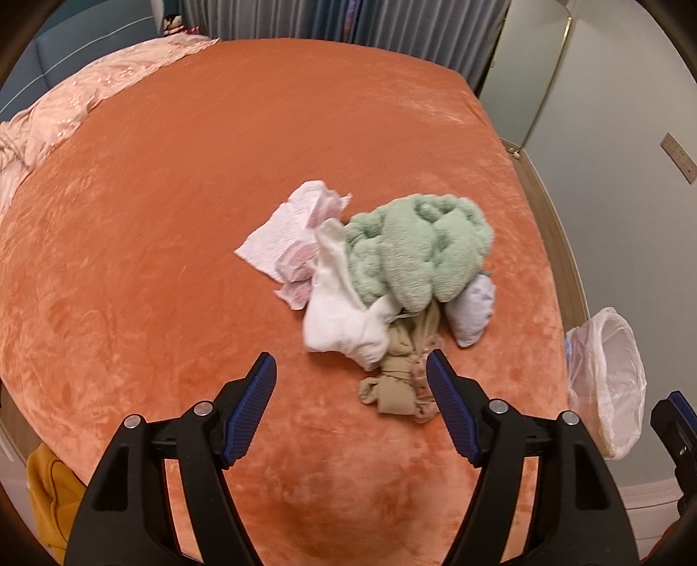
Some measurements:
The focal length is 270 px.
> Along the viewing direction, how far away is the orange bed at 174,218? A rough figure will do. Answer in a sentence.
The range from the camera to the orange bed at 174,218 is 0.30 m.
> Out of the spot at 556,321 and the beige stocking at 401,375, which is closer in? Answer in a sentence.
Measured from the camera, the closer of the spot at 556,321 and the beige stocking at 401,375 is the beige stocking at 401,375.
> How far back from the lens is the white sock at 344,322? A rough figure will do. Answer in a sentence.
In camera coordinates, the white sock at 344,322 has a depth of 0.21 m.
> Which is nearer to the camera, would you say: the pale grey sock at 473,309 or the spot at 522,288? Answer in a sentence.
Of the pale grey sock at 473,309 and the spot at 522,288, the shallower in depth is the pale grey sock at 473,309.
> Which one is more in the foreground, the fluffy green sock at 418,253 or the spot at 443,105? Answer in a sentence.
Depth-wise, of the fluffy green sock at 418,253 and the spot at 443,105, the nearer is the fluffy green sock at 418,253.
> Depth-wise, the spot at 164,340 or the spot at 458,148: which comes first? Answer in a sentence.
Checking the spot at 164,340 against the spot at 458,148, the one with less depth is the spot at 164,340.
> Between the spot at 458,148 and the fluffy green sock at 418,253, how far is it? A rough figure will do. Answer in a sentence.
A string stretched from the fluffy green sock at 418,253 to the spot at 458,148 would measure 0.43 m.
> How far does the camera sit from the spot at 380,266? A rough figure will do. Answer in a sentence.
The camera is separated from the spot at 380,266 by 0.22 m.
